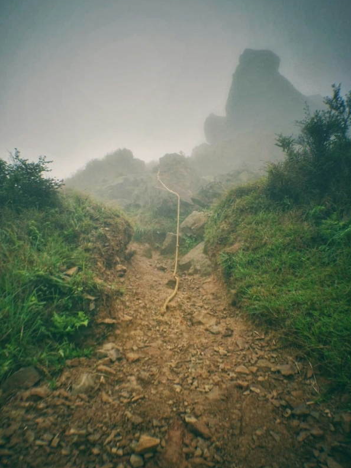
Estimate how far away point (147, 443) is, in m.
2.172
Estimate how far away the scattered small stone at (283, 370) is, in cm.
296.7
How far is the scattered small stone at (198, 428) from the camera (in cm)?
237.1
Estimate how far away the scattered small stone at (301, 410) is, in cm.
246.7
